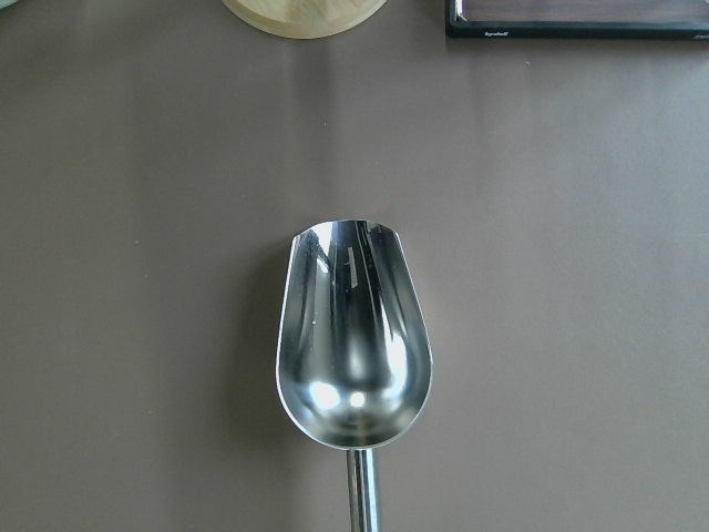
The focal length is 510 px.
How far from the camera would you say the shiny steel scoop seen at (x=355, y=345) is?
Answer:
0.323 meters
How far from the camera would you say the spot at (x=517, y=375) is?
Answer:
0.359 meters
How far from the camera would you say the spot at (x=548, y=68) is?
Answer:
0.358 meters
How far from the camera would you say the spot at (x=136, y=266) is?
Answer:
0.358 meters
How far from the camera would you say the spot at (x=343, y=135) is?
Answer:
0.358 meters
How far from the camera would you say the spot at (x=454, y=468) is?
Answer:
0.359 meters
